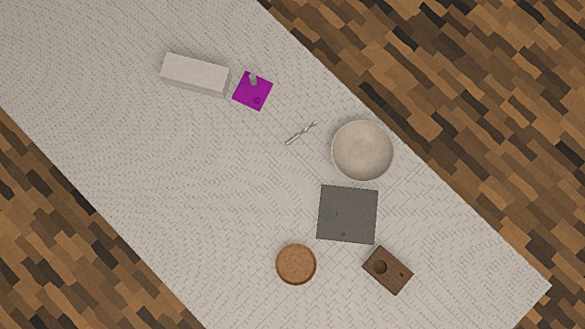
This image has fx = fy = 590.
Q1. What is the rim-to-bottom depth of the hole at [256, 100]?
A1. 1 cm

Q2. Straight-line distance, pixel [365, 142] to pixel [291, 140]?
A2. 15 cm

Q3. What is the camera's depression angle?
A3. 79 degrees

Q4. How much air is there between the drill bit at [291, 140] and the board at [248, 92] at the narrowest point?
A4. 8 cm

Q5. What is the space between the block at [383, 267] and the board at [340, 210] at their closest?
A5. 1 cm

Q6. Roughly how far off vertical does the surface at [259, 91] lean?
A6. 90 degrees

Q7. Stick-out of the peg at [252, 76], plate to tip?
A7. 4 cm

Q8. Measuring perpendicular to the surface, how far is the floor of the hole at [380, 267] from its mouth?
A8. 2 cm

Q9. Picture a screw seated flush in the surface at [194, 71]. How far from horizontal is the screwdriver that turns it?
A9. 90 degrees

